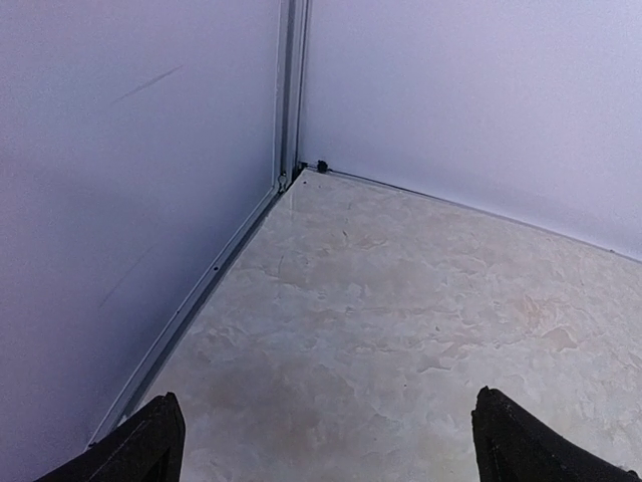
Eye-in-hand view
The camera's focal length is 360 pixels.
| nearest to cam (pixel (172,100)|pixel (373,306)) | pixel (172,100) |
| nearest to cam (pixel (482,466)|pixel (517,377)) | pixel (482,466) |
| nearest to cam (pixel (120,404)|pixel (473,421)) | pixel (473,421) |
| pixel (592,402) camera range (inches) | 9.0 |
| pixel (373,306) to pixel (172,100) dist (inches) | 9.4 |
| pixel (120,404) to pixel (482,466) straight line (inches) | 9.8 |
